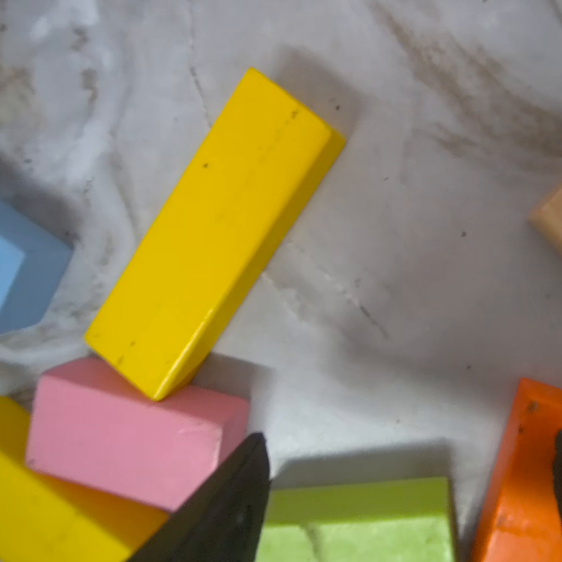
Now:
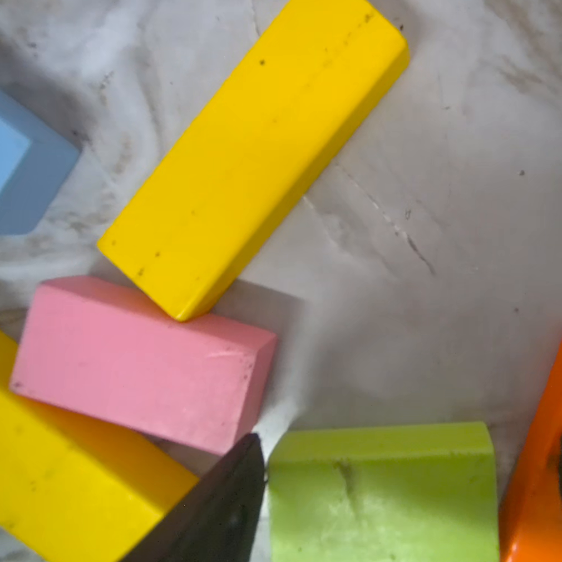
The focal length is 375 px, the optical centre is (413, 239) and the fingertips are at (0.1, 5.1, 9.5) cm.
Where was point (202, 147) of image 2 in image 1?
[163, 245]
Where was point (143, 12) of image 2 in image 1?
[113, 121]
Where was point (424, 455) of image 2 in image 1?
[381, 517]
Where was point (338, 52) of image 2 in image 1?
[270, 148]
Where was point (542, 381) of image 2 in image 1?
[497, 437]
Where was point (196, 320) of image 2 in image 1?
[171, 398]
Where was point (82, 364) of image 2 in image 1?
[80, 443]
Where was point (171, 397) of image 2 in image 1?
[154, 468]
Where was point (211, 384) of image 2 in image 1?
[186, 456]
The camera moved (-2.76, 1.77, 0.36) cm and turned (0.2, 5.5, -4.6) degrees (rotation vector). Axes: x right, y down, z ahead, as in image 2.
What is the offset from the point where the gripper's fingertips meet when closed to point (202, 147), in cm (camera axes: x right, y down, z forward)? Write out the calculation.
Match in image 1: (163, 245)
Lens distortion: small
With the camera's turn undone = (163, 245) rotated by (-0.2, -5.5, 4.6) degrees = (108, 224)
Parallax in x = 108 - 202 = -94 px
Pixels from centre = 108 - 413 = -305 px
Depth = (focal length * move right - pixels from centre * move ahead) / parallax = (375 * (-2.76) - (-305) * 0.36) / (-94) = (-1035 - (-109.8)) / (-94) = -925.2 / (-94) = 9.8 cm
Right of the camera = (x - centre x) * depth / focal length = (202 - 413) * 9.8 / 375 = -5.5 cm
Down from the camera = (y - centre y) * depth / focal length = (147 - 239) * 9.8 / 375 = -2.4 cm
Offset = (right, down, depth) - fingertips = (-5.5, -2.4, 9.8) - (0.1, 5.1, 9.5) = (-5.6, -7.5, 0.3) cm
Between the fingers? no
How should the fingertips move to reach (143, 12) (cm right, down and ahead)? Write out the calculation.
Match in image 1: (113, 121)
Lens distortion: small
With the camera's turn undone = (113, 121) rotated by (-0.2, -5.5, 4.6) degrees = (61, 85)
Parallax in x = 61 - 143 = -82 px
Pixels from centre = 61 - 413 = -352 px
Depth = (focal length * move right - pixels from centre * move ahead) / parallax = (375 * (-2.76) - (-352) * 0.36) / (-82) = (-1035 - (-126.72)) / (-82) = -908.28 / (-82) = 11.1 cm
Right of the camera: about -8.0 cm
Down from the camera: about -6.3 cm
Offset = (right, down, depth) - fingertips = (-8.0, -6.3, 11.1) - (0.1, 5.1, 9.5) = (-8.1, -11.4, 1.6) cm
Between the fingers? no
